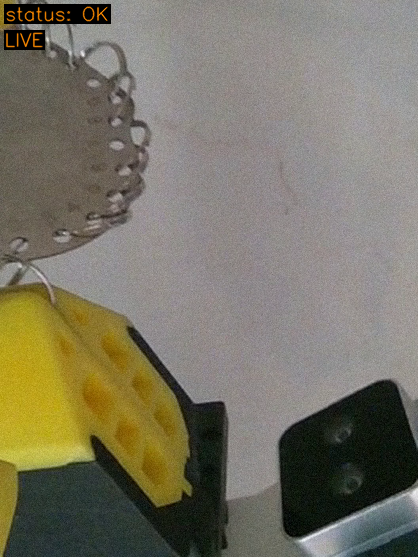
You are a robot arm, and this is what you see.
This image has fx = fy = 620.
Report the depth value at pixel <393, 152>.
That's 47.3 cm.
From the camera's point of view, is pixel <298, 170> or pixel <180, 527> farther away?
Pixel <298, 170>, it's more distant.
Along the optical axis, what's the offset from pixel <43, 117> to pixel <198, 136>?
Roughly 23.2 cm.
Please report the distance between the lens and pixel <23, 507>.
Close to 13.7 cm.
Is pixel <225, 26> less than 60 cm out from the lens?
yes
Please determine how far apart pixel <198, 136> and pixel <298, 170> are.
Roughly 9.2 cm in a straight line.
